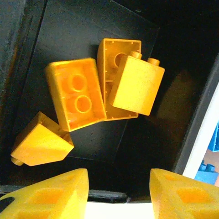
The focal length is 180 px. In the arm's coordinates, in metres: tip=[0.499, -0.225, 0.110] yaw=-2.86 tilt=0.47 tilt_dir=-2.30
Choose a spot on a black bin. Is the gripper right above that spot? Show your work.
Black bin: pixel (1, 68)
Spot straight below the gripper: (83, 130)
Offset right in the picture ≈ -0.047 m
Offset up in the picture ≈ 0.055 m
Picture right, in the arm's axes = (cos(yaw), sin(yaw)) = (cos(-2.86), sin(-2.86)) = (-0.961, -0.278)
Picture up, in the arm's axes = (-sin(yaw), cos(yaw)) = (0.278, -0.961)
Move = offset right × picture right + offset up × picture up = -0.047 × (-0.961, -0.278) + 0.055 × (0.278, -0.961) = (0.060, -0.040) m
Goal = tip + move = (0.499, -0.225) + (0.060, -0.040) = (0.559, -0.265) m
Distance to move = √(0.060² + (-0.040)²) = 0.072 m
Lined up (within 0.02 m)? 0.072 ≥ 0.02, so no
